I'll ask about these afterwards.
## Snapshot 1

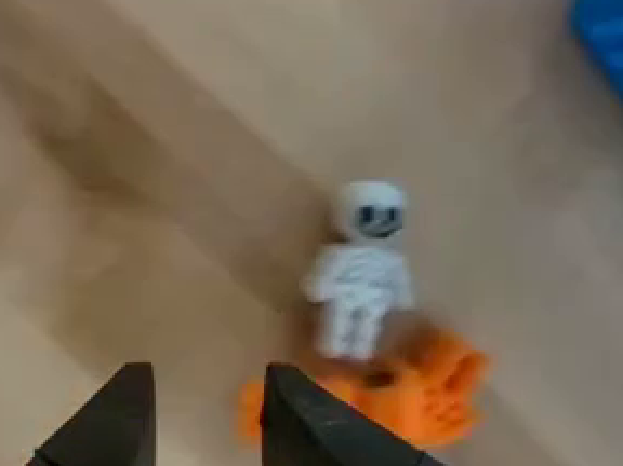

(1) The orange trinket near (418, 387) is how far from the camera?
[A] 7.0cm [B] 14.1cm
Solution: [B]
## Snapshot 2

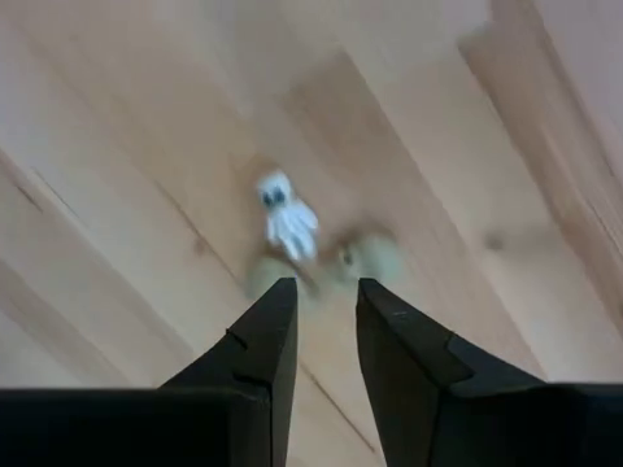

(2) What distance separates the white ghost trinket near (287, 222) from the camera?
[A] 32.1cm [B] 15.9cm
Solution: [B]
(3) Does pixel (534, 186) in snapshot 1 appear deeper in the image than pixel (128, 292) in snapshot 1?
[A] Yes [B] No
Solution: [A]
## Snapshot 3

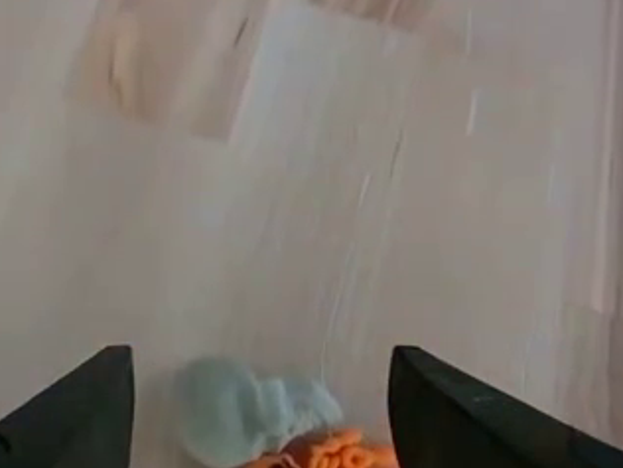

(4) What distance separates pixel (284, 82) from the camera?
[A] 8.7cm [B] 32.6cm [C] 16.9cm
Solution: [C]
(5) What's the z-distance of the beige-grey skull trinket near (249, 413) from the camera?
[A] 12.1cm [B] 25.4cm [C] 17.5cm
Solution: [A]
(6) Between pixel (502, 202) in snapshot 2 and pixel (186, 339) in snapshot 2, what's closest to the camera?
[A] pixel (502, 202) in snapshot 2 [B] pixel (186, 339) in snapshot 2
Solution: [A]
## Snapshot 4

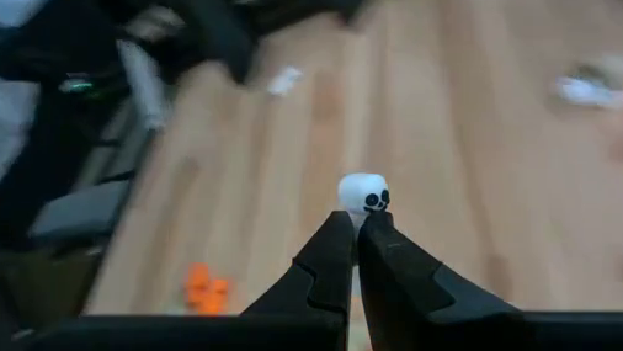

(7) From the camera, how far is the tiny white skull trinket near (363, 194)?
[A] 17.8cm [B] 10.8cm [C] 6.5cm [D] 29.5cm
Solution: [B]
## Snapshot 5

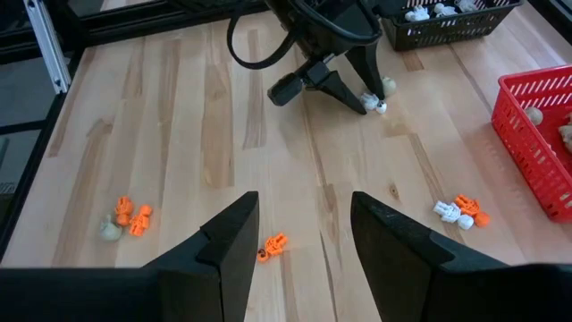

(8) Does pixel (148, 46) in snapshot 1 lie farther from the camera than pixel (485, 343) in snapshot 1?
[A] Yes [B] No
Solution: [B]
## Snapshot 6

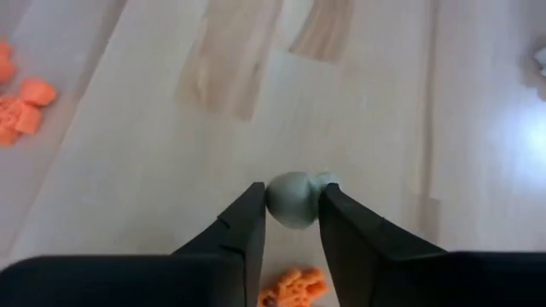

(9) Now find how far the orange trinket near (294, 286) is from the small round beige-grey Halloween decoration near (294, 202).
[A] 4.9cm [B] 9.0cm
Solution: [A]
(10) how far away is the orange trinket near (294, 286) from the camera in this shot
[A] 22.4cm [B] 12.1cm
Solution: [B]
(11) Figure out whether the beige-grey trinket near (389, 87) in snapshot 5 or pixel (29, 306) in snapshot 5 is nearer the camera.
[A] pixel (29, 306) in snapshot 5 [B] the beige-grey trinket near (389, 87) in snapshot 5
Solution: [A]
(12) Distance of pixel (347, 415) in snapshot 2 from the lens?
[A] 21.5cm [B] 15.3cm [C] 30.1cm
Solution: [A]
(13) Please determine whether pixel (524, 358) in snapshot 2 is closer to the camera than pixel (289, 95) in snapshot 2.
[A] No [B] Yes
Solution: [A]
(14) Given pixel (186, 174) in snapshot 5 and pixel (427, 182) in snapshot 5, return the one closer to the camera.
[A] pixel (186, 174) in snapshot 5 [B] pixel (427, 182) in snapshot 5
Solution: [B]
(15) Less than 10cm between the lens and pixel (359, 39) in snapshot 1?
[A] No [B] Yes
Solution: [A]
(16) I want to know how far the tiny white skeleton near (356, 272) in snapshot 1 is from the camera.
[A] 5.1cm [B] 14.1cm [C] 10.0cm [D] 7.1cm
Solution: [B]
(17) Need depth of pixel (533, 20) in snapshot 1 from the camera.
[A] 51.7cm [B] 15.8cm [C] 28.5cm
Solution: [B]
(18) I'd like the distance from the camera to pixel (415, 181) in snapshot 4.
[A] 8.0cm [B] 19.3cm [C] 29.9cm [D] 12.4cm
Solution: [C]
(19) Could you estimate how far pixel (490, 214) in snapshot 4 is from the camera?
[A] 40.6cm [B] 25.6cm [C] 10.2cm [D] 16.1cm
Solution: [B]
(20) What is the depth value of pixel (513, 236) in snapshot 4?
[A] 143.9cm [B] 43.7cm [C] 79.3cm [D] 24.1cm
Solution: [D]
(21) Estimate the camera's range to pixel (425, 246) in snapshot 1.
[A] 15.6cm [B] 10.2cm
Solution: [A]
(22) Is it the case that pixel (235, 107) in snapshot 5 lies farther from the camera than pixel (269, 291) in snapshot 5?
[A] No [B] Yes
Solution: [B]
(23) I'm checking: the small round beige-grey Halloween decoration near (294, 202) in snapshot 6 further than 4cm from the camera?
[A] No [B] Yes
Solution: [B]
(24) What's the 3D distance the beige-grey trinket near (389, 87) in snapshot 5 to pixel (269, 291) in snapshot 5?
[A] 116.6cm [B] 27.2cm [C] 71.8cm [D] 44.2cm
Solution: [B]
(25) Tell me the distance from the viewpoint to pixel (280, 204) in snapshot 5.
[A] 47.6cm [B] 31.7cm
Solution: [B]
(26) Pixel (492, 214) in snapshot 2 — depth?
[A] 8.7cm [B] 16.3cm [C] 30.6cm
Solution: [B]
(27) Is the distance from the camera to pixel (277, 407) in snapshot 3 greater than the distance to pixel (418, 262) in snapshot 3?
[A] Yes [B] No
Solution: [B]
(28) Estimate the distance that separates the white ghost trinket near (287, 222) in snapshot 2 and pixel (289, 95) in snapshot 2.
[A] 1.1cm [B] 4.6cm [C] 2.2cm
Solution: [B]
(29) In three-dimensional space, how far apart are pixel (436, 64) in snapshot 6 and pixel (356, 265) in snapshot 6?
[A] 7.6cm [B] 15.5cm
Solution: [B]
